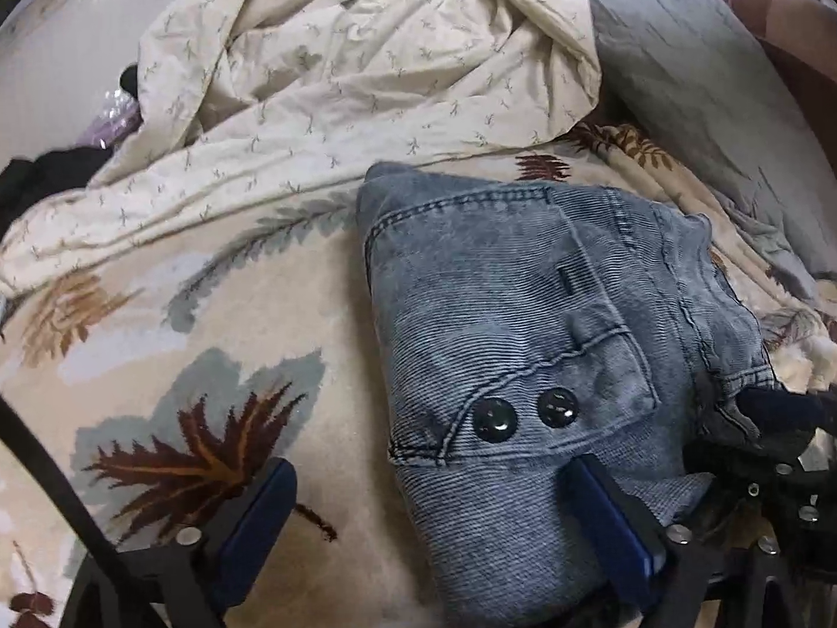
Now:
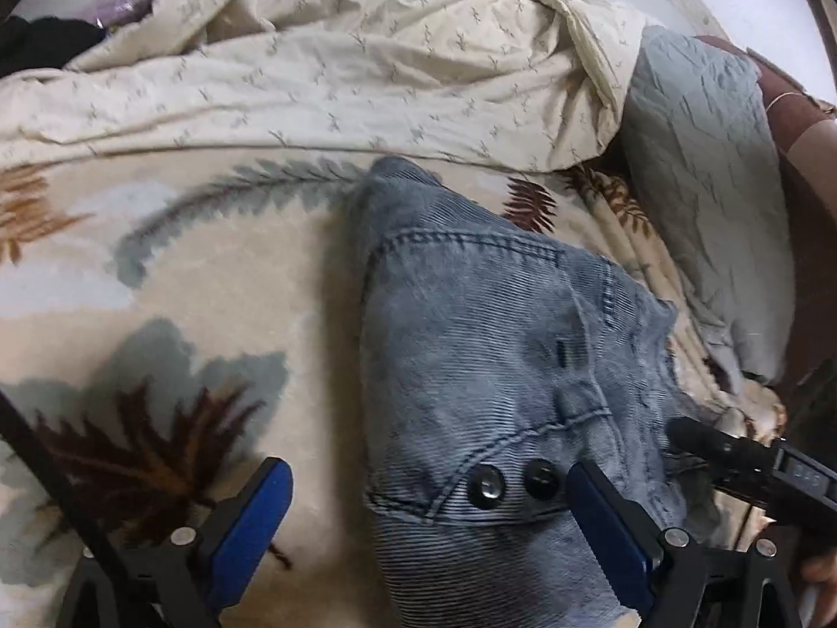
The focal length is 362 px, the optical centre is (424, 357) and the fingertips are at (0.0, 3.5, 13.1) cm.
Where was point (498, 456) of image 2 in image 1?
[505, 389]
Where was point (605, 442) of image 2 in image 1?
[624, 358]
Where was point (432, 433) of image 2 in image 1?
[432, 376]
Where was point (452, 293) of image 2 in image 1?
[435, 251]
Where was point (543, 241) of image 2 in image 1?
[527, 183]
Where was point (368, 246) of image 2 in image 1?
[364, 239]
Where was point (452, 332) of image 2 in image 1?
[441, 285]
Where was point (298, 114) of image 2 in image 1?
[300, 163]
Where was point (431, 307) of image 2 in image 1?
[416, 268]
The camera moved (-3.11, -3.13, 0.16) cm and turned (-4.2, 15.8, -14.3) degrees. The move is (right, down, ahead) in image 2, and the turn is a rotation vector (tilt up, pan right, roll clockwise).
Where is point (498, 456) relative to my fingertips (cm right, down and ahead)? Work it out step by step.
Same point in image 1: (505, 389)
Lens distortion: small
Corrected for the turn = (505, 389) rotated by (4.2, -15.8, 14.3) degrees = (398, 368)
Disparity in x = 398 - 498 = -100 px
Pixels from centre = 398 - 424 = -26 px
Depth = (focal length * move right - pixels from centre * move ahead) / disparity = (362 * (-3.11) - (-26) * 0.16) / (-100) = (-1125.82 - (-4.16)) / (-100) = -1121.66 / (-100) = 11.2 cm
Right of the camera = (x - centre x) * depth / focal length = (498 - 424) * 11.2 / 362 = 2.3 cm
Down from the camera = (y - centre y) * depth / focal length = (456 - 357) * 11.2 / 362 = 3.1 cm
Offset = (right, down, depth) - fingertips = (2.3, 3.1, 11.2) - (0.0, 3.5, 13.1) = (2.3, -0.4, -1.9) cm
Would the fingertips close on that exact spot? maybe
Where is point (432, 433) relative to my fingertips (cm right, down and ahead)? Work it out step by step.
Same point in image 1: (432, 376)
Lens distortion: small
Corrected for the turn = (432, 376) rotated by (4.2, -15.8, 14.3) degrees = (329, 338)
Disparity in x = 329 - 432 = -103 px
Pixels from centre = 329 - 424 = -95 px
Depth = (focal length * move right - pixels from centre * move ahead) / disparity = (362 * (-3.11) - (-95) * 0.16) / (-103) = (-1125.82 - (-15.2)) / (-103) = -1110.62 / (-103) = 10.8 cm
Right of the camera = (x - centre x) * depth / focal length = (432 - 424) * 10.8 / 362 = 0.2 cm
Down from the camera = (y - centre y) * depth / focal length = (433 - 357) * 10.8 / 362 = 2.3 cm
Offset = (right, down, depth) - fingertips = (0.2, 2.3, 10.8) - (0.0, 3.5, 13.1) = (0.2, -1.2, -2.3) cm
Would the fingertips close on that exact spot? maybe
